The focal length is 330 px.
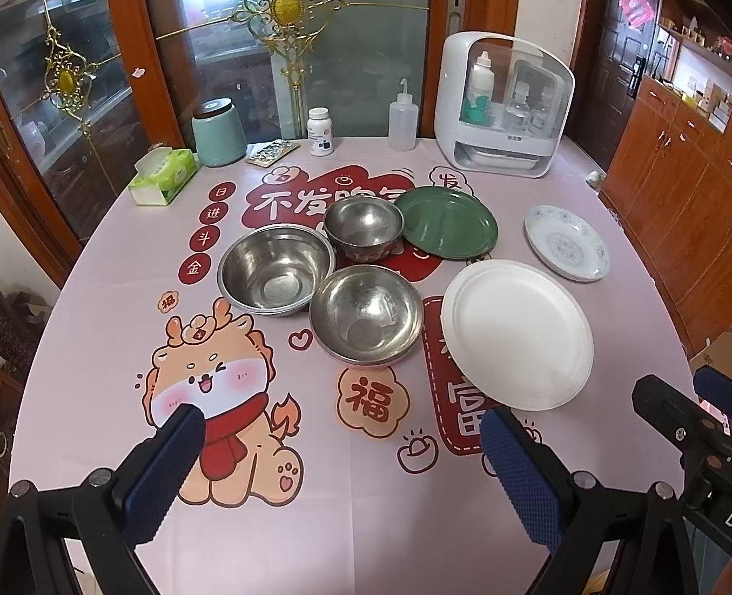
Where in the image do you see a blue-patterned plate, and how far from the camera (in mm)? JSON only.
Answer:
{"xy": [566, 241], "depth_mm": 526}

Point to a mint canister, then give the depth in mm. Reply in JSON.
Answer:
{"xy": [220, 131], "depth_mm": 586}

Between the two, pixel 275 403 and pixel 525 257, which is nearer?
pixel 275 403

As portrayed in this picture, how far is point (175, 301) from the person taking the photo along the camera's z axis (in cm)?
43.0

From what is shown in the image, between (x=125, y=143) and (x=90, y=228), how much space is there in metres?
0.45

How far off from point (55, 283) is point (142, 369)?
123.7 cm

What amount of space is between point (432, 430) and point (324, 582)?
0.20m

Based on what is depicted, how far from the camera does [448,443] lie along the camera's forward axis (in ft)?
1.08

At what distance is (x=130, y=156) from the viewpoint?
0.72m

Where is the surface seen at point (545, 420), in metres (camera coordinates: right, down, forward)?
(0.223, 0.145, 0.343)

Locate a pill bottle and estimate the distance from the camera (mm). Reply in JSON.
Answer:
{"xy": [321, 131], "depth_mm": 617}

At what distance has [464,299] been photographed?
1.446 feet

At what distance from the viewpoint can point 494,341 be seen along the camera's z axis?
16.04 inches

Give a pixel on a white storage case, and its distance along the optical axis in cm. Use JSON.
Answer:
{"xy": [503, 105], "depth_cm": 54.6}

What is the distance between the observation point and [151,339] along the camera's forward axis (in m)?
0.39

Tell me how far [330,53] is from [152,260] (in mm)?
573

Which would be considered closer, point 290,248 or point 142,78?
point 290,248

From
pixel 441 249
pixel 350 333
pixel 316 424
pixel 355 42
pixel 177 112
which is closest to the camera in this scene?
pixel 316 424

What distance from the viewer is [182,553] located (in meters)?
0.23

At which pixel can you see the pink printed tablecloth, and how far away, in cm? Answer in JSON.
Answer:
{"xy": [125, 326], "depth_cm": 40.1}

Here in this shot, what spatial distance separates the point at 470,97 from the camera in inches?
21.12

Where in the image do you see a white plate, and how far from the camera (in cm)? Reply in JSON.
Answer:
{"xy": [516, 334], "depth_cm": 41.5}

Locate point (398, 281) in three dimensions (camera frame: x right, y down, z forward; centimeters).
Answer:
(3.8, -1.8, 37.8)
